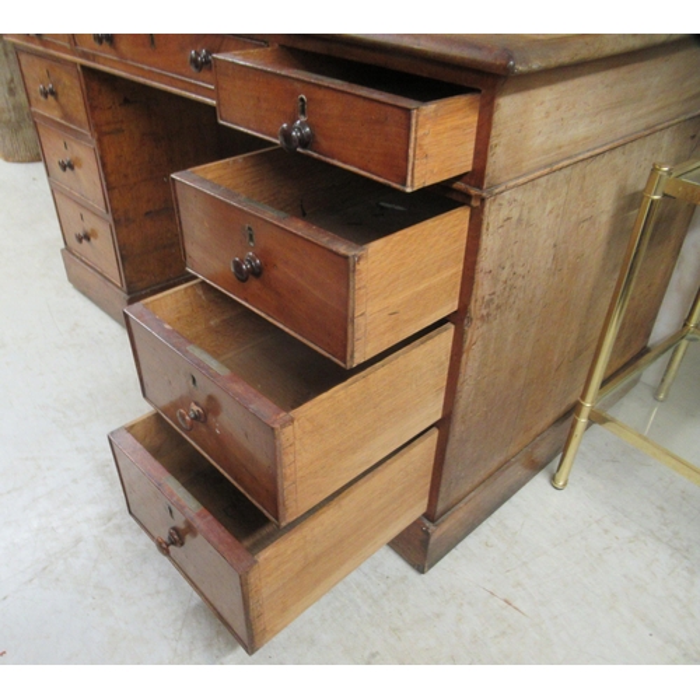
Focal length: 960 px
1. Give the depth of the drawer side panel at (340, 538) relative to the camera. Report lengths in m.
Looks like 1.374 m.
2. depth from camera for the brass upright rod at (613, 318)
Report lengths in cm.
I'd estimate 157.1 cm.
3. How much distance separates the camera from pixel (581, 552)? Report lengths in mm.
It's 1641 mm away.
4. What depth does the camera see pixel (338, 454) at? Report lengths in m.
It's 1.282 m away.
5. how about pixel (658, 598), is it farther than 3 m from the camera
No
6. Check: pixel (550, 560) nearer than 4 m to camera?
Yes
